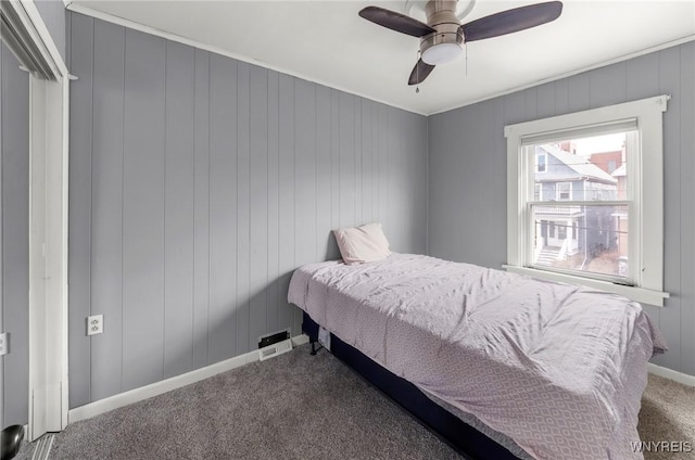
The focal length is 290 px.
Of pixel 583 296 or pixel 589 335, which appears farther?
pixel 583 296

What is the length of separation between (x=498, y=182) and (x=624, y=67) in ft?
4.08

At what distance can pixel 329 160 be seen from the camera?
2799 millimetres

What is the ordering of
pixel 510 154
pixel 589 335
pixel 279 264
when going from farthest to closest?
pixel 510 154 > pixel 279 264 > pixel 589 335

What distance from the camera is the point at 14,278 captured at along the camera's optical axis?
1.49 m

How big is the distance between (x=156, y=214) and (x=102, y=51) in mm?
998

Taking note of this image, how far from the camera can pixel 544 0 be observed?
1.65 m

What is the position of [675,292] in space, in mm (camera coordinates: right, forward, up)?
(2390, 2137, -454)

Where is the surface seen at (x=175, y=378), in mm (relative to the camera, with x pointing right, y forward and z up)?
(-1177, 2008, -1014)

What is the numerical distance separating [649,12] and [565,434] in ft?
7.88

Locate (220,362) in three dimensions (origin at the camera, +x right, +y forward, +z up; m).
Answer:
(-0.95, 2.20, -1.00)

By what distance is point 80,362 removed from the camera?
5.63 feet

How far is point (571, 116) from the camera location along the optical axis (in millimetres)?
2521

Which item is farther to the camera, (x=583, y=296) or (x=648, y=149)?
(x=648, y=149)

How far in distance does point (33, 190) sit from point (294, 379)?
1876mm

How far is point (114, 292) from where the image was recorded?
1.80 meters

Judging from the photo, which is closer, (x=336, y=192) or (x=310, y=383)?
(x=310, y=383)

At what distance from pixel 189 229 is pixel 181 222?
0.21 feet

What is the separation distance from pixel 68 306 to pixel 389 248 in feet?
8.70

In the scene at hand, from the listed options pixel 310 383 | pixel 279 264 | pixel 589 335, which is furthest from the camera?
pixel 279 264

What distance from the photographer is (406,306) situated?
65.9 inches

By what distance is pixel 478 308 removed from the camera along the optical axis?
165cm

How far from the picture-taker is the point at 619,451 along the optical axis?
2.93ft
